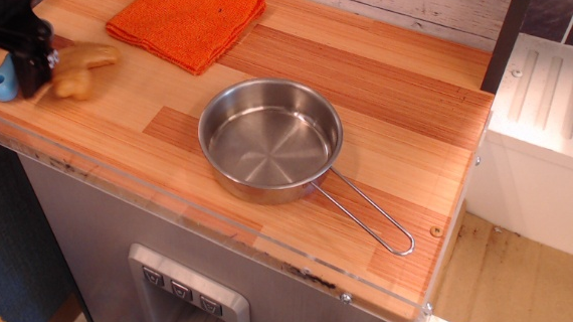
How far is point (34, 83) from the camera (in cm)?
45.5
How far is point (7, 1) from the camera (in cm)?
43.5
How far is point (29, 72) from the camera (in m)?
0.444
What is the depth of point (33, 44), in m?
0.436
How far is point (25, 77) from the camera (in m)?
0.450
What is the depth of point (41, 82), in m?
0.475
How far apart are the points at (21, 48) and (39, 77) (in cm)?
4.0
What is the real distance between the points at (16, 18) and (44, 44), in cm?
2.8
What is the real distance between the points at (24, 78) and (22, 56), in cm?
2.4
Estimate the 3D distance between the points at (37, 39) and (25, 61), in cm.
1.8
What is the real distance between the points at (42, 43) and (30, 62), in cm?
1.8
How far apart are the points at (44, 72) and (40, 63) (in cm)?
2.5
